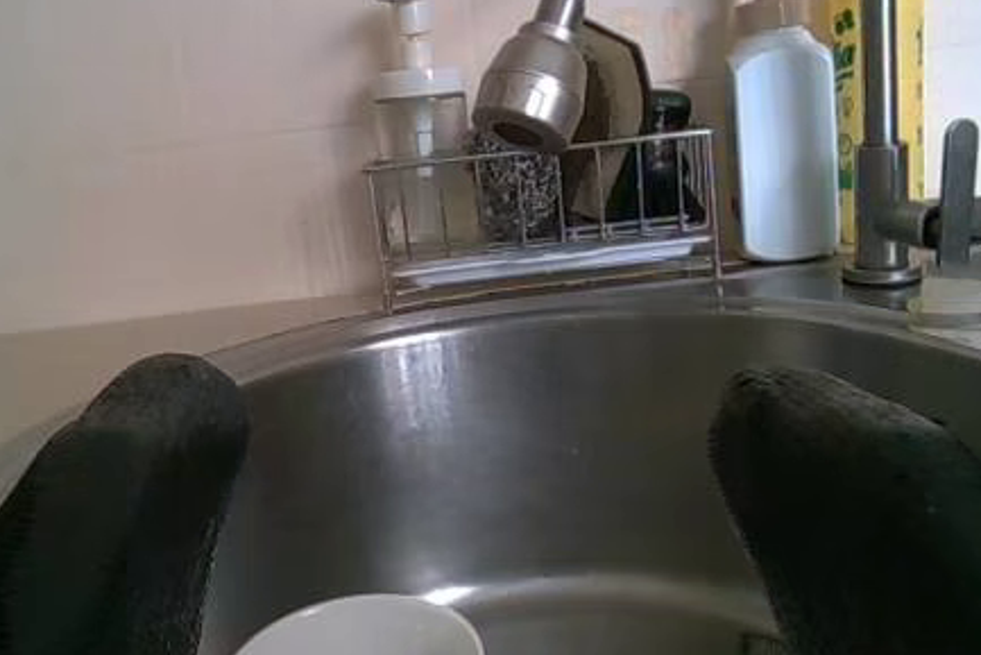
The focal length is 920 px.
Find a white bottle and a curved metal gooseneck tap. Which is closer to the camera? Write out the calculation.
White bottle: pixel (782, 69), depth ≈ 50.8 cm
Curved metal gooseneck tap: pixel (531, 94), depth ≈ 33.7 cm
Compare the depths: 33.7 < 50.8
Closer to the camera: curved metal gooseneck tap
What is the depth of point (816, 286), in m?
0.491
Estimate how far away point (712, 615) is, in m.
0.485
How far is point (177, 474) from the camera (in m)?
0.080
